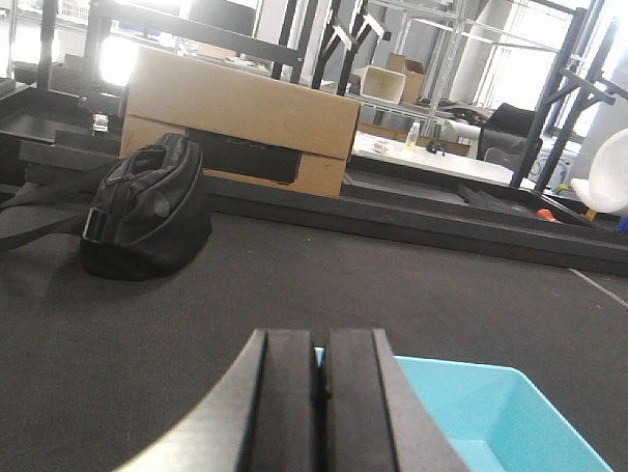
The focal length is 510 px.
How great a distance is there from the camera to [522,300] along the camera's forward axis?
1.04 m

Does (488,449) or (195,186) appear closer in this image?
(488,449)

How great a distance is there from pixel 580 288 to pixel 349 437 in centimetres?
126.9

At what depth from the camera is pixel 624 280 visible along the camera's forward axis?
1310mm

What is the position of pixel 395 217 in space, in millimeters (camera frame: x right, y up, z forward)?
(179, 41, 1132)

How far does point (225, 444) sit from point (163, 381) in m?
0.53

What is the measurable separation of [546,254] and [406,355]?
2.430 feet

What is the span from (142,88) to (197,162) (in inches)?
11.60

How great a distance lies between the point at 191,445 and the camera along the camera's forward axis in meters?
0.08

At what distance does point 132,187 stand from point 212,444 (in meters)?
0.70

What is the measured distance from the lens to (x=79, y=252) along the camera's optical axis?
79.3 cm

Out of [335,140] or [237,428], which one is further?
[335,140]

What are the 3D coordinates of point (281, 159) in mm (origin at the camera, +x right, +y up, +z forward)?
(-67, 154, 1024)

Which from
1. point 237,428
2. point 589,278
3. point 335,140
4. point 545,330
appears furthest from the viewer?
point 589,278

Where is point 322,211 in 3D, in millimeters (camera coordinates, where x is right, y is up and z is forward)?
(18, 55, 1123)

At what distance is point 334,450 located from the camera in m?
0.08

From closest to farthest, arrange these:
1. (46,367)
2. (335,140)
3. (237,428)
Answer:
(237,428)
(46,367)
(335,140)

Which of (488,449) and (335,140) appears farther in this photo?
(335,140)

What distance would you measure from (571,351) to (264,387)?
0.92 metres

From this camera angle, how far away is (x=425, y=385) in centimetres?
57.3

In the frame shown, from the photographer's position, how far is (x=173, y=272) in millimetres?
796

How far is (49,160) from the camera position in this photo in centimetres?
95.6

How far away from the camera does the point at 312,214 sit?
44.01 inches
